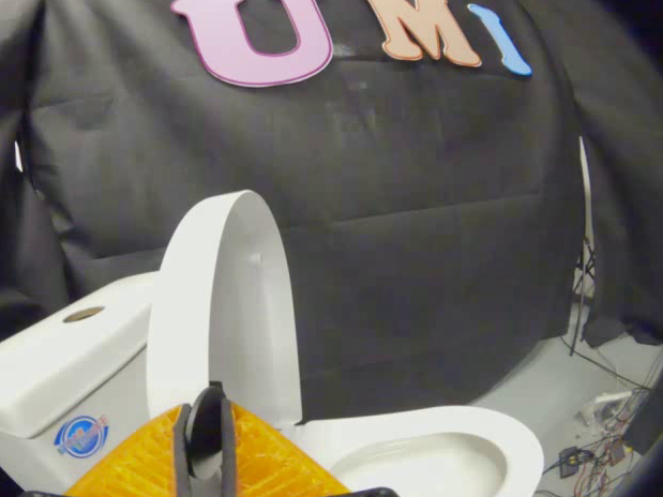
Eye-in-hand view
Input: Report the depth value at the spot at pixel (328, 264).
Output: Approximately 71.9 centimeters.
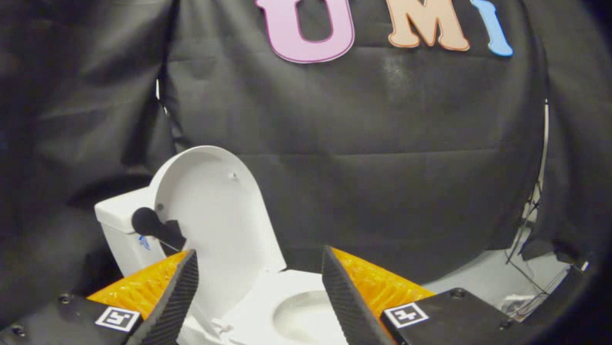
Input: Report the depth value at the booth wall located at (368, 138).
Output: Approximately 78.3 centimeters.
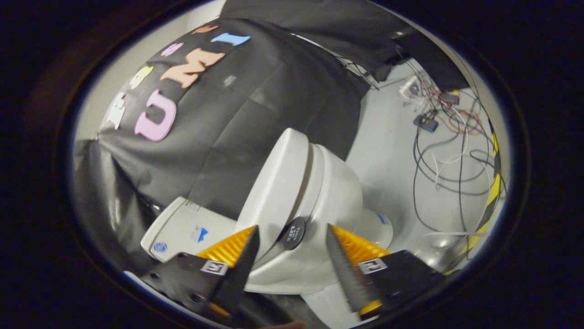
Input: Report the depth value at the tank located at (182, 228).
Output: Approximately 35.1 centimeters.
